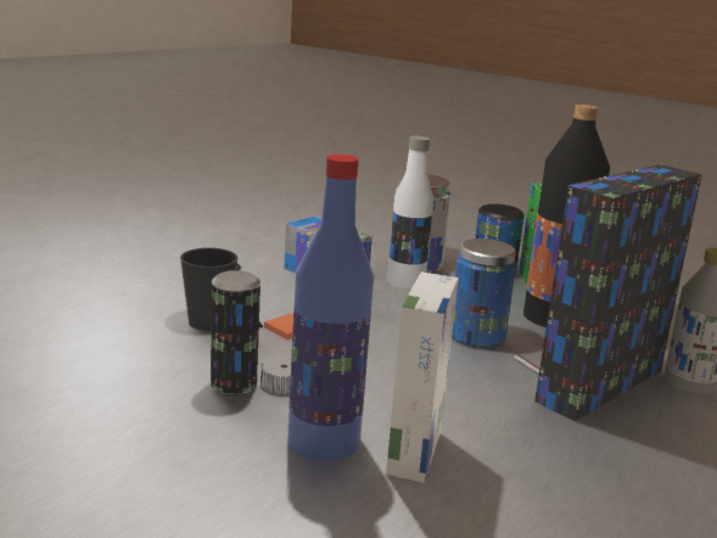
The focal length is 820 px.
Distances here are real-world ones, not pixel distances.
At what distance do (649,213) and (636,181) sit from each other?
0.038m

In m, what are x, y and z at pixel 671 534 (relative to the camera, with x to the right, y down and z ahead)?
(0.286, 0.243, 0.758)

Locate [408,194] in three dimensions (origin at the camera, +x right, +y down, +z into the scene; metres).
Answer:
(0.075, -0.112, 1.228)

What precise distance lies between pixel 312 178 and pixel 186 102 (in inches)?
37.75

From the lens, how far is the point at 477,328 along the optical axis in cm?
108.1

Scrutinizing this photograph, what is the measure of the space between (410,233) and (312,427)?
49.0 centimetres

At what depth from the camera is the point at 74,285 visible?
1197 mm

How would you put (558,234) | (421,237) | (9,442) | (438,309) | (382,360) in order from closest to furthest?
(438,309), (9,442), (382,360), (558,234), (421,237)

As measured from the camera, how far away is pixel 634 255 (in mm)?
913

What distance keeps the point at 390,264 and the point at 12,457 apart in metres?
0.642

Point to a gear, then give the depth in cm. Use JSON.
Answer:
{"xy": [276, 375], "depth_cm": 94.0}

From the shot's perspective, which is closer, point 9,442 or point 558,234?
point 9,442

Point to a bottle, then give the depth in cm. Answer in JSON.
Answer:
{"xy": [412, 219], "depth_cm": 123.5}

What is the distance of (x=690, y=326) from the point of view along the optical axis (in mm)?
998

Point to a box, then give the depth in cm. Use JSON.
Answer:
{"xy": [421, 375], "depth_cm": 76.8}

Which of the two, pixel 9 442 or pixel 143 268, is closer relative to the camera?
pixel 9 442

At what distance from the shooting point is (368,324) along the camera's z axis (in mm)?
803

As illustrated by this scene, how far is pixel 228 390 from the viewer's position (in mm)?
929

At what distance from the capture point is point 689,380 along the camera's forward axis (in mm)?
1015

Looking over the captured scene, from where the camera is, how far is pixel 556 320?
36.37 inches
